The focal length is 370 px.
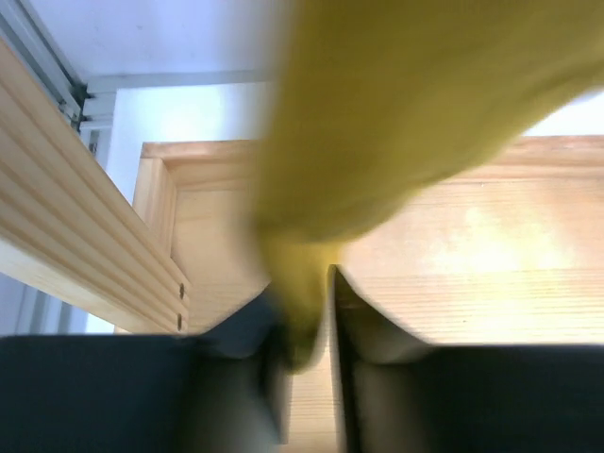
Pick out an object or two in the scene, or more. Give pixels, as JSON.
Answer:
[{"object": "mustard sock", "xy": [406, 113]}]

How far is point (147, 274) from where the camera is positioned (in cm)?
17.9

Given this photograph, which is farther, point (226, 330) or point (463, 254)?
point (463, 254)

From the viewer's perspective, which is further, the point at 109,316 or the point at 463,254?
the point at 463,254

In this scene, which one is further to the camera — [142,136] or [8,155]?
[142,136]

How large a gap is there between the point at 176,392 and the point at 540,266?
0.335m

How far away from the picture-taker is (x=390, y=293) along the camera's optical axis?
0.925 feet

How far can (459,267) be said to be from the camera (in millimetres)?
294

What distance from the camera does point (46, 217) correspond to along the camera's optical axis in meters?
0.099

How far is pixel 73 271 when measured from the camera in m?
0.113

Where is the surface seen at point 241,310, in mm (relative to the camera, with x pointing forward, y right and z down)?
(99, -18, 22)

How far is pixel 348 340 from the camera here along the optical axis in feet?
0.259

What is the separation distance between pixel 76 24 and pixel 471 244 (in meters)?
0.399

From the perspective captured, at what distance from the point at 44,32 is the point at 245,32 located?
180 millimetres

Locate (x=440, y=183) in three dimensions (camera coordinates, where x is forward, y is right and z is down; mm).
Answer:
(327, 119, -39)

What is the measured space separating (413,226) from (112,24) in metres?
0.327

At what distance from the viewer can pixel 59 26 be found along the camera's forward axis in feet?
1.090

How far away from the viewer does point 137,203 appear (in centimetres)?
24.8
